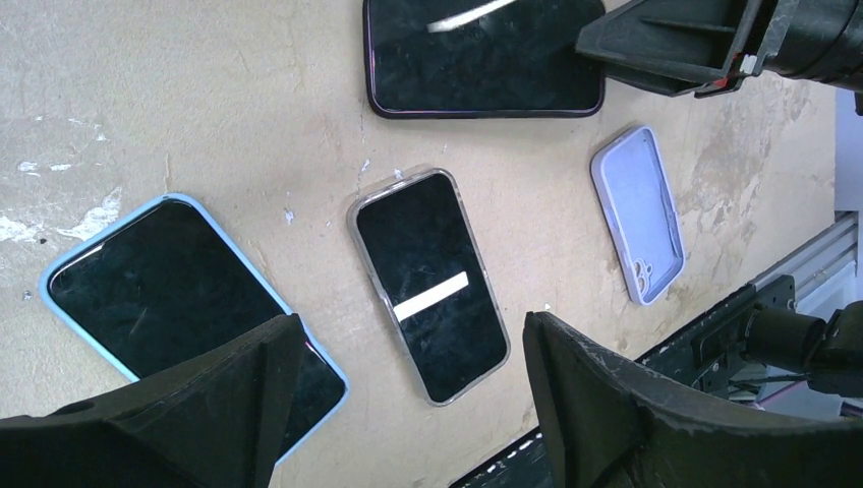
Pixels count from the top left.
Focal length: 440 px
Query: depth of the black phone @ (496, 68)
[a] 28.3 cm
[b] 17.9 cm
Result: [a] 28.3 cm
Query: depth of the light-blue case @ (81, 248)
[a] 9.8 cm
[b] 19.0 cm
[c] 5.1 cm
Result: [b] 19.0 cm
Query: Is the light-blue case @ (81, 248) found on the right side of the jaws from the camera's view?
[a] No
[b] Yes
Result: [a] No
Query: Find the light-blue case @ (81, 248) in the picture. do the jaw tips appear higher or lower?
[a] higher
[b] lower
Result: [b] lower
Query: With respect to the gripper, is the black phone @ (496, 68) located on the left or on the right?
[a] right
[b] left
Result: [a] right
